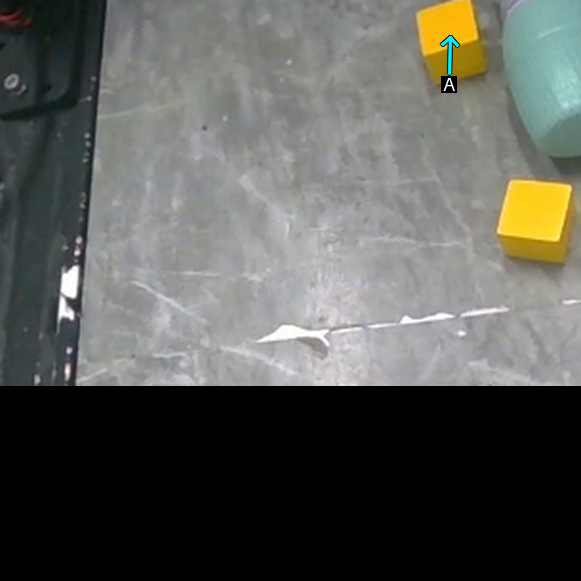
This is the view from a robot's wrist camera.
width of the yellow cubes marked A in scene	0.03m
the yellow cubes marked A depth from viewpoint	0.37m
